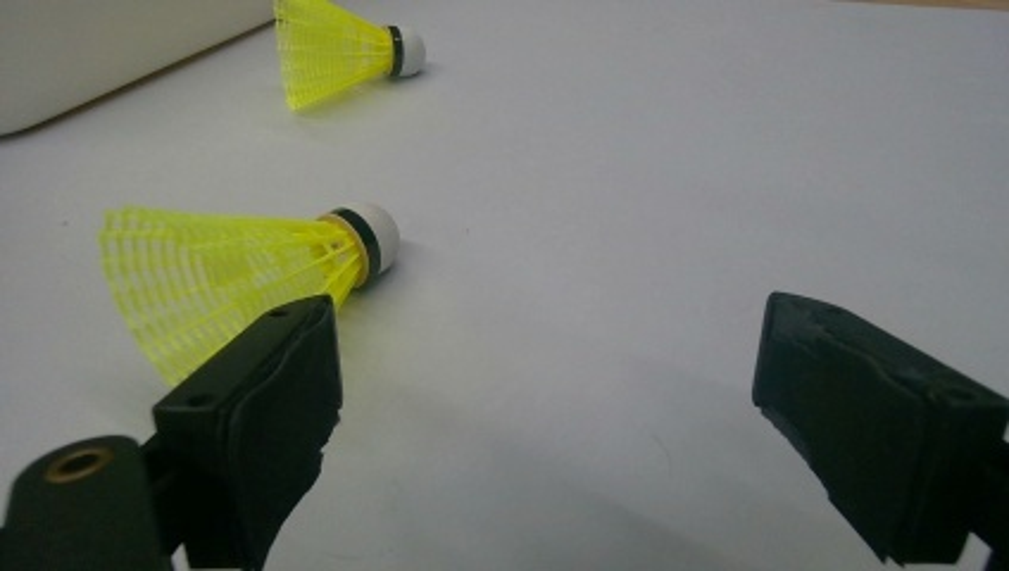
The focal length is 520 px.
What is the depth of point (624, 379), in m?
0.148
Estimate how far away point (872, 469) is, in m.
0.069
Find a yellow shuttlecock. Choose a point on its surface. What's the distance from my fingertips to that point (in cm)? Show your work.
Where the fingertips would meet: pixel (544, 315), depth ~ 11.2 cm
Yellow shuttlecock: pixel (341, 51), depth ~ 28.0 cm
Ahead = object depth - fingertip depth = 28.0 - 11.2 = 16.8 cm
Right of the fingertips ~ -9.7 cm
Down from the fingertips ~ -13.4 cm
Straight-line distance = sqrt(ahead**2 + right**2 + down**2) = sqrt(16.8**2 + (-9.7)**2 + (-13.4)**2) = 23.6 cm
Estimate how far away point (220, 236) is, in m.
0.138
